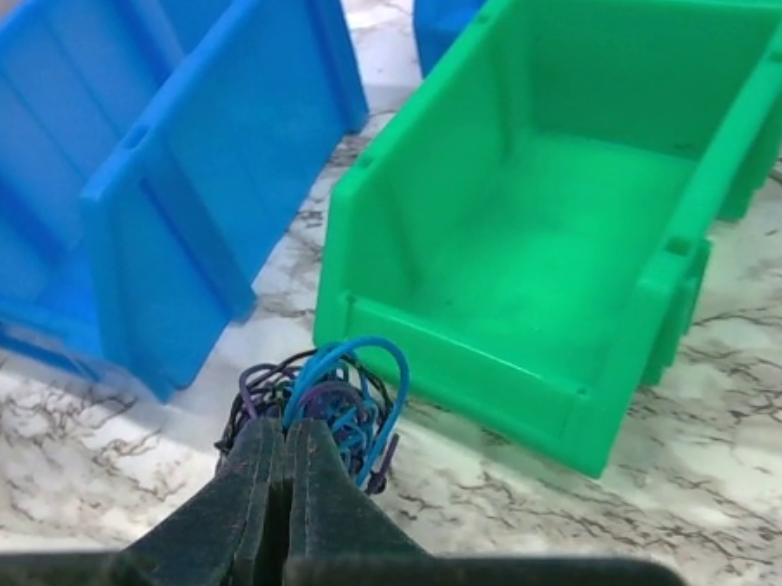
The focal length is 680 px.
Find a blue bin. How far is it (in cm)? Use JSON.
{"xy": [96, 188], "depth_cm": 23.8}
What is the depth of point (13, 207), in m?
0.359
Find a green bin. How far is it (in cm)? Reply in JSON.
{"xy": [519, 227], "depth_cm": 31.5}
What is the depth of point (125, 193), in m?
0.245
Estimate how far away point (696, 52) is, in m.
0.266
